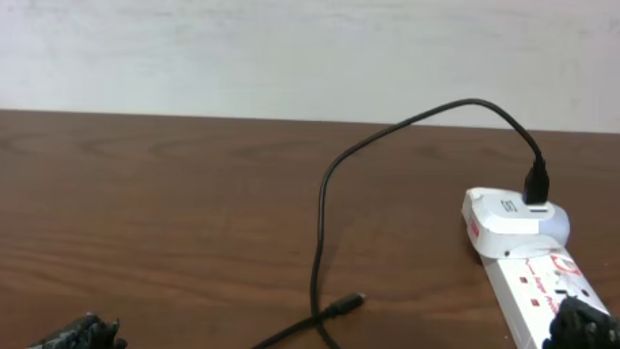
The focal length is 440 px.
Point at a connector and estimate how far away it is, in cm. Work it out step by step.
Pixel: (536, 184)
Edge pixels: (536, 158), (536, 204)
Apparent size = 204 − 158 = 46 px
True size ≈ 3.6 cm
Depth = focal length × true size ÷ apparent size = 440 × 3.6 ÷ 46 = 34.4 cm
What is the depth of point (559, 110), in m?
0.576
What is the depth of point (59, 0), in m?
0.549
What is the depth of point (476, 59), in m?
0.554
